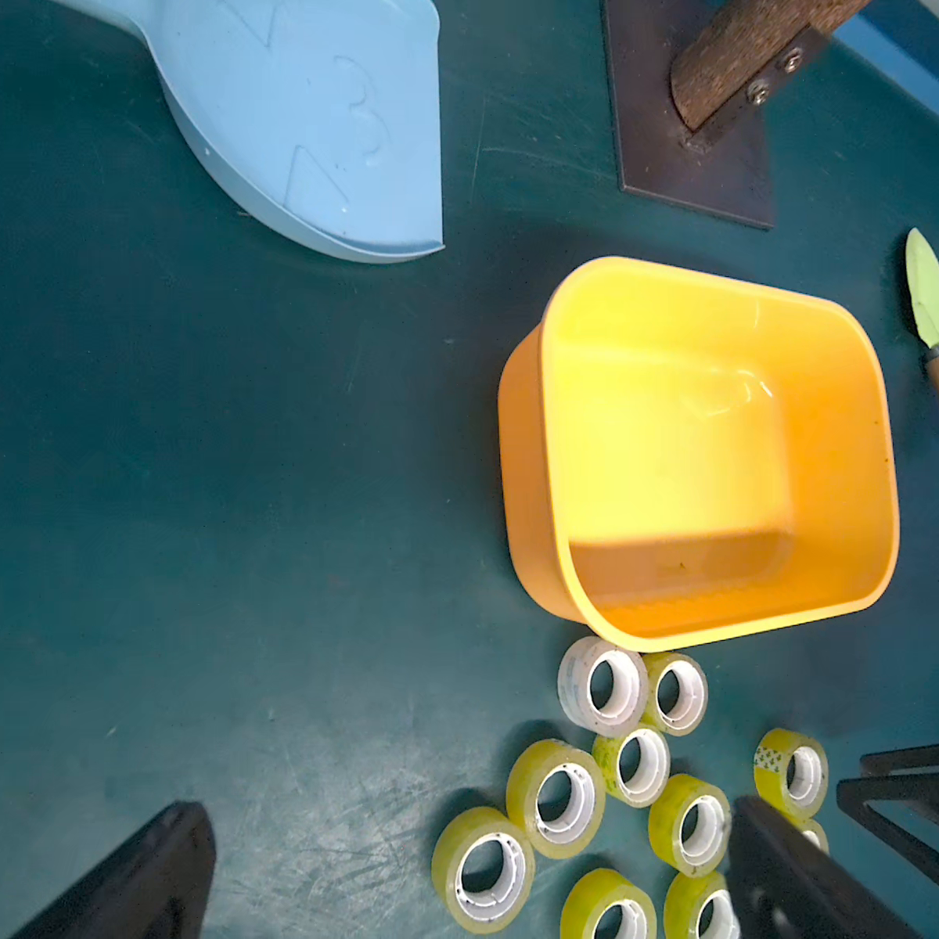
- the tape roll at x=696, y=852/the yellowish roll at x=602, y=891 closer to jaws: The yellowish roll
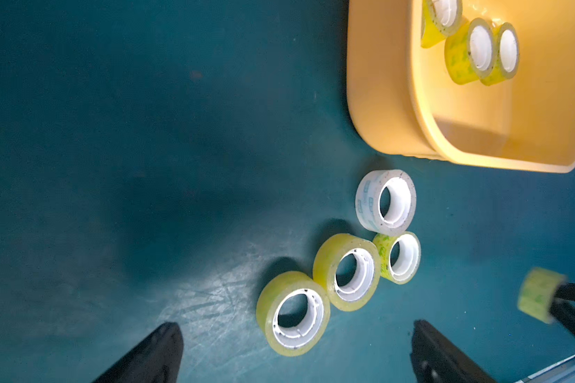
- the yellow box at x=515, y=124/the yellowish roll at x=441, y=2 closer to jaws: The yellowish roll
